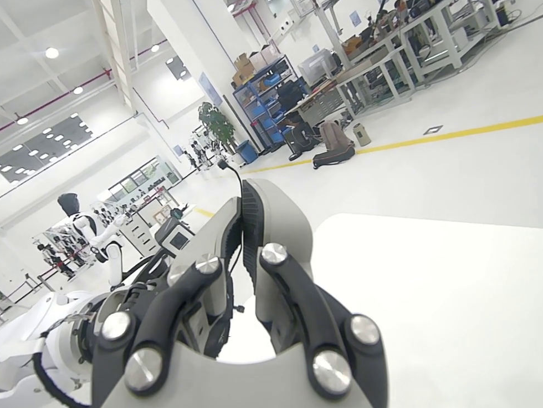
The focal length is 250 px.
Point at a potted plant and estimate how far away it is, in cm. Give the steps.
Location: (212, 119)
Opposite edges: (200, 105), (236, 146)
Apparent size = sqrt((236 - 200)^2 + (146 - 105)^2) = 55 px
True size: about 129.6 cm
Depth = focal length * true size / apparent size = 250 * 129.6 / 55 = 589.1 cm
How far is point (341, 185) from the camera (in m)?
2.471
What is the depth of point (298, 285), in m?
0.078
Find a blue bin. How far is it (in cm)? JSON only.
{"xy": [244, 149], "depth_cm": 569.5}
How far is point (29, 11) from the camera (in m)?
4.786
